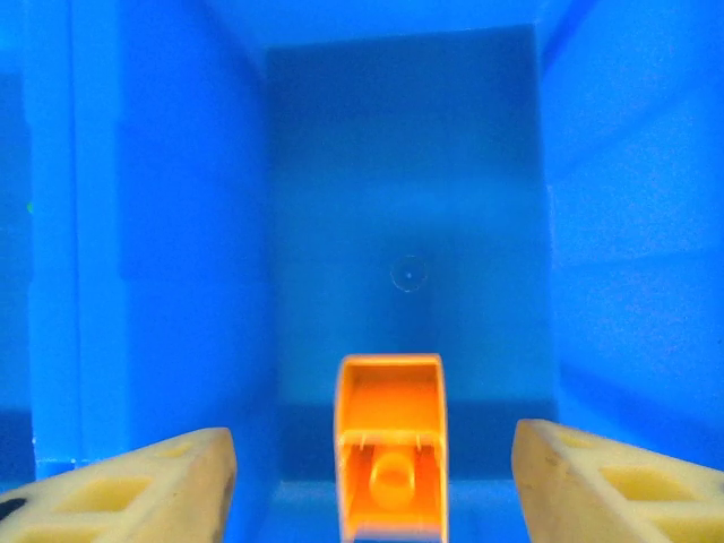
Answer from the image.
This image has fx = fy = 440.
A straight line from the containers at (147, 226) to the surface at (691, 317) would be 5.3 inches long.
Along the camera's viewing axis, the containers at (147, 226) is 4.3 inches out.
The distance from the camera to the surface at (691, 317) is 4.1 inches.
